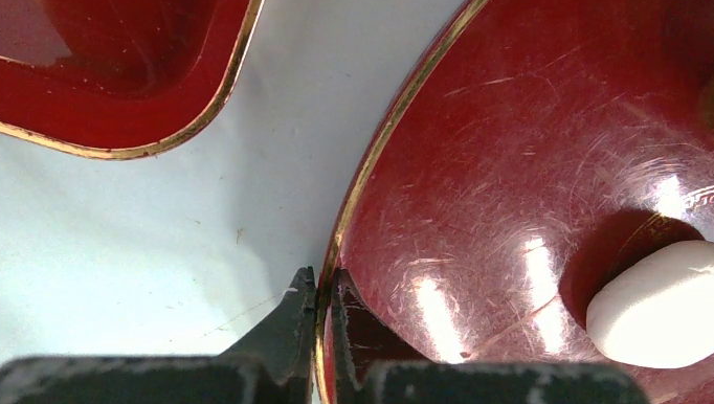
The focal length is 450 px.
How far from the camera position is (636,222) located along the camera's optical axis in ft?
0.553

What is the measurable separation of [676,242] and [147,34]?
0.189m

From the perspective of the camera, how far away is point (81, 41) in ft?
0.340

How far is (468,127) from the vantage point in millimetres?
139

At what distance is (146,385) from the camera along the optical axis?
0.032m

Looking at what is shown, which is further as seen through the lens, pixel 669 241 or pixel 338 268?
pixel 669 241

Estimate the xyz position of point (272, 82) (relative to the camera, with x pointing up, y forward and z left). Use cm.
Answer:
(3.2, 12.0, 2.2)

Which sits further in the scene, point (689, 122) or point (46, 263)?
point (689, 122)

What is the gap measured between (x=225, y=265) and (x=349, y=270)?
1.60 inches

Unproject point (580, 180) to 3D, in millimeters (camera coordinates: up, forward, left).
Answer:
(7, 157, -75)

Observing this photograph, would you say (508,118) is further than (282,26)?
Yes

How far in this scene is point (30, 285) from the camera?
0.132m

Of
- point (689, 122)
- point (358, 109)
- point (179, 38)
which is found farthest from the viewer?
point (689, 122)

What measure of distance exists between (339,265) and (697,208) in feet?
0.442

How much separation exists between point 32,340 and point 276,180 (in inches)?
3.95

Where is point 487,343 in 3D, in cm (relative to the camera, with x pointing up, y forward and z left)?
(-5.7, 18.2, -5.2)

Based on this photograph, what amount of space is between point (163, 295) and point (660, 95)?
0.172 meters

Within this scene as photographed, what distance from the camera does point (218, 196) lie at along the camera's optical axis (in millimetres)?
132

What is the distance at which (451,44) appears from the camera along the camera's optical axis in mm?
125

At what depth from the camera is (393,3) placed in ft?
0.385

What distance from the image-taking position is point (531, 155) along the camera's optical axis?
148mm

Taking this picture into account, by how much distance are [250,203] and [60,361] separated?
0.103m

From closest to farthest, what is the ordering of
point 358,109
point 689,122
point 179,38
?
point 179,38
point 358,109
point 689,122
